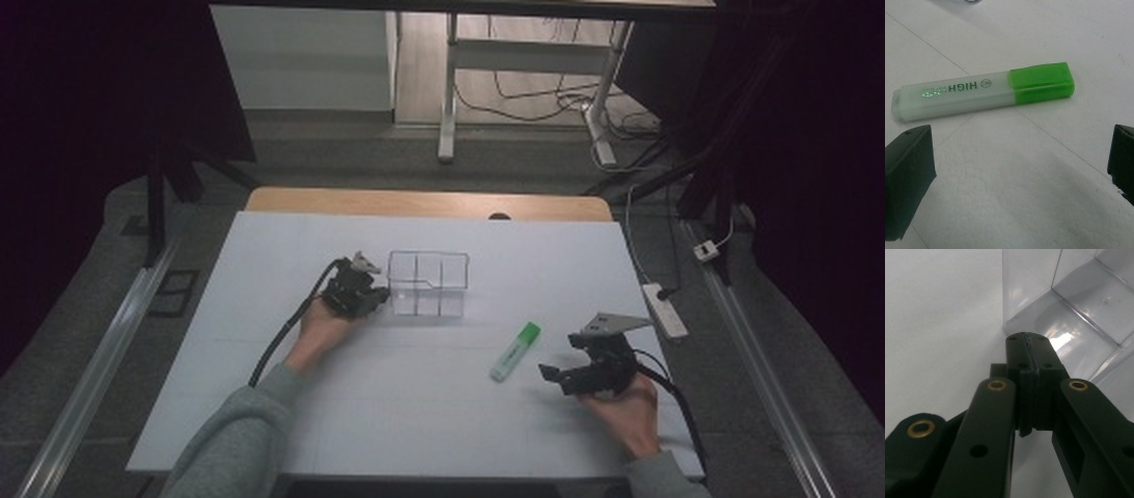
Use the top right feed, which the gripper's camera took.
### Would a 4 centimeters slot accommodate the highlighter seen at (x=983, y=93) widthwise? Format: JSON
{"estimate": true}

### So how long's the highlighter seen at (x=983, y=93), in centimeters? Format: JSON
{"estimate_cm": 12.0}

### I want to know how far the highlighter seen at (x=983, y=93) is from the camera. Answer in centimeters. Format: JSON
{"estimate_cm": 14.7}

